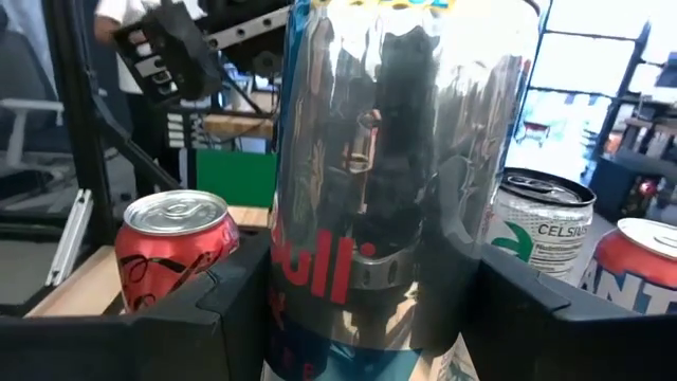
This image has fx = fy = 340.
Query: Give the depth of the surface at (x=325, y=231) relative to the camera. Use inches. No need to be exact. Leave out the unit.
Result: 3
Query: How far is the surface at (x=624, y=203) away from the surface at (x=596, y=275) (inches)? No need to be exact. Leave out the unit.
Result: 134
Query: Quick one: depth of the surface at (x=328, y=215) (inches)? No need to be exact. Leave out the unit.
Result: 3
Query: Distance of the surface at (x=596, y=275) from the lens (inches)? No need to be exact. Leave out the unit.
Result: 9
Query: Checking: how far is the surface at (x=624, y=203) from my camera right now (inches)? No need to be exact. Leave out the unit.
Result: 110
